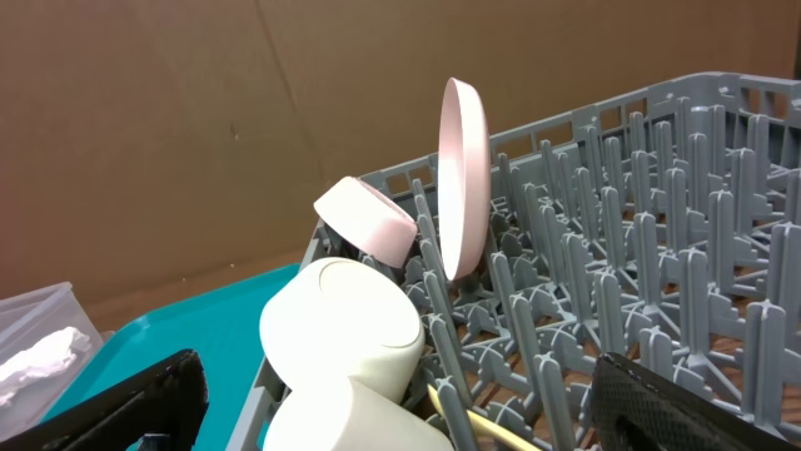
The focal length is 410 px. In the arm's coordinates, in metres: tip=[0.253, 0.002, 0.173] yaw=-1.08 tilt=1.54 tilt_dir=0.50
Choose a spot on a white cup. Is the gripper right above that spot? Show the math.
White cup: at (341, 327)
Where the gripper would land: below the picture
Gap right in the picture ≈ -0.062 m
Gap up in the picture ≈ 0.127 m
Picture right, in the arm's axes = (cos(yaw), sin(yaw)) = (cos(-1.08), sin(-1.08)) = (0.471, -0.882)
Picture up, in the arm's axes = (-sin(yaw), cos(yaw)) = (0.882, 0.471)
Move = gap right × picture right + gap up × picture up = -0.062 × (0.471, -0.882) + 0.127 × (0.882, 0.471) = (0.083, 0.115) m
Goal = tip + move = (0.253, 0.002) + (0.083, 0.115) = (0.336, 0.117) m
Distance to move = √(0.083² + 0.115²) = 0.142 m
Lined up (within 0.02 m)? 0.142 ≥ 0.02, so no
